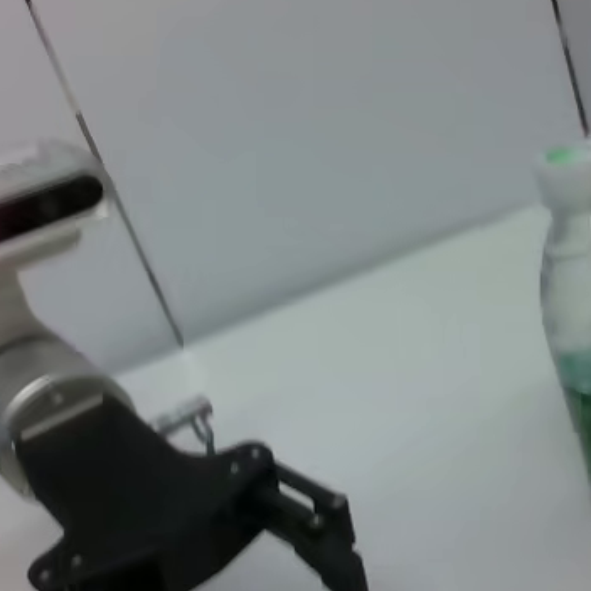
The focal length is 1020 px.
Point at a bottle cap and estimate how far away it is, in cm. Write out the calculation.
Location: (580, 172)
Opposite edges: (569, 145), (588, 205)
Size in the image = √((588 - 569)² + (205 - 145)²) = 63 px
True size ≈ 2.4 cm
Distance = focal length × true size / size in the image = 1020 × 2.4 / 63 = 38.9 cm
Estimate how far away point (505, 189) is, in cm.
91.7
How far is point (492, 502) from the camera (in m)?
0.51
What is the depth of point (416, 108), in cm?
87.3
